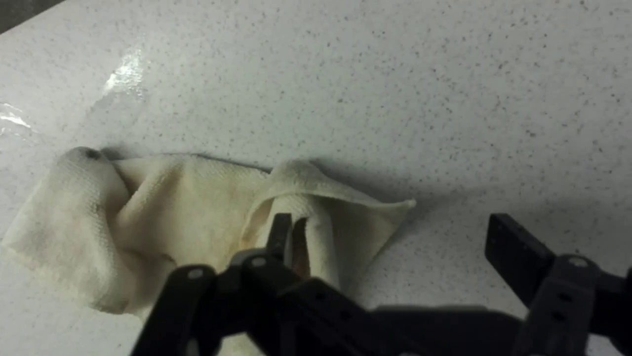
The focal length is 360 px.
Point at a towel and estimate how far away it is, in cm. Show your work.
Pixel: (121, 219)
Opposite edges: (10, 226), (378, 250)
Apparent span = √((378 − 10)² + (250 − 226)²) = 369 px
Real span ≈ 21.5 cm
Depth = focal length × real span ÷ apparent span = 360 × 21.5 ÷ 369 = 21.0 cm
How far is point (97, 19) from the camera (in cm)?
22.8
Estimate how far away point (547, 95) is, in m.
0.178
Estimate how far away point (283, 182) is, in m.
0.192
